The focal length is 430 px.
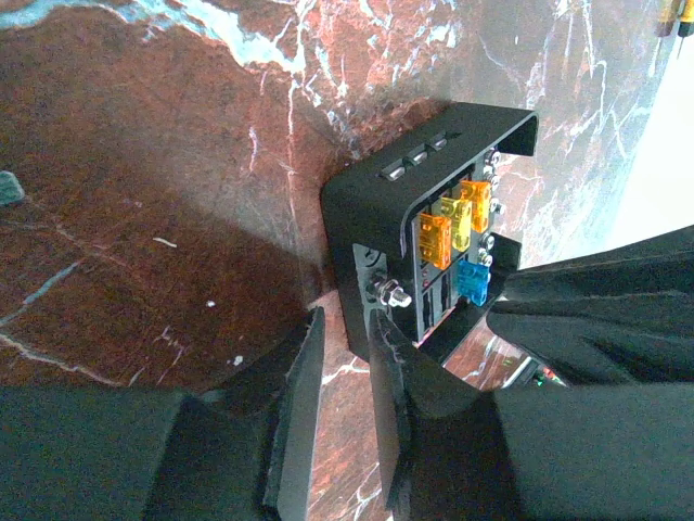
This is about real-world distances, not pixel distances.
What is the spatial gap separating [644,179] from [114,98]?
2.080ft

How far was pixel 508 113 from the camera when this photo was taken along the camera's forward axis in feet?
0.513

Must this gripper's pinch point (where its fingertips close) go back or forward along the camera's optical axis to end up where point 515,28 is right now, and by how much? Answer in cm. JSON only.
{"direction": "forward", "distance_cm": 3.9}

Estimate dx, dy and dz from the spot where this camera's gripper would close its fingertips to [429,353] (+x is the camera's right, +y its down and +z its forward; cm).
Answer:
(3.9, 1.9, 2.4)

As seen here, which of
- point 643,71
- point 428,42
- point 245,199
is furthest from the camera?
point 643,71

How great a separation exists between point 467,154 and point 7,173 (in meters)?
0.117

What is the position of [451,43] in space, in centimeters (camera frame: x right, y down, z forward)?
(3.8, -8.1, 15.7)

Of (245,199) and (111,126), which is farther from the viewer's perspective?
(245,199)

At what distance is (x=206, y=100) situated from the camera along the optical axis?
0.096 metres

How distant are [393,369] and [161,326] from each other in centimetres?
6.0

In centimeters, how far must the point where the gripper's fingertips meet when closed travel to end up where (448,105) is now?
9.5

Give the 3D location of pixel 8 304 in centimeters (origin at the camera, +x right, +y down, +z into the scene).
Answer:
(-6.6, 0.8, 8.1)

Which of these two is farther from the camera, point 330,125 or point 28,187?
point 330,125

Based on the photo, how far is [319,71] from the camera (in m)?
0.117

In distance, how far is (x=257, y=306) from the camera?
0.130 metres

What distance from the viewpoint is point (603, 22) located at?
10.54 inches

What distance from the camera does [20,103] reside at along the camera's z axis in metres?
0.072

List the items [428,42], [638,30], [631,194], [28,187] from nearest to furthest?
[28,187] < [428,42] < [638,30] < [631,194]

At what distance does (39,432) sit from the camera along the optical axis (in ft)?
0.106

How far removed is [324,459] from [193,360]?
0.342 feet

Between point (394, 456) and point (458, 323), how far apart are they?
0.105 m

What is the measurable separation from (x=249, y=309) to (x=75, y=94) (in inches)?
2.81

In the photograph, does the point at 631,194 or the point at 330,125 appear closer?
the point at 330,125

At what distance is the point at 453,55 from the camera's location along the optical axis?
0.161 metres

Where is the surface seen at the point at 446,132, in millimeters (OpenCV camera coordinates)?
(34, -45, 150)

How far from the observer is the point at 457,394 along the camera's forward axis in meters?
0.075

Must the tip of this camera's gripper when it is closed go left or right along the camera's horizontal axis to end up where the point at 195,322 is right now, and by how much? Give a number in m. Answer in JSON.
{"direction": "left", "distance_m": 0.035}
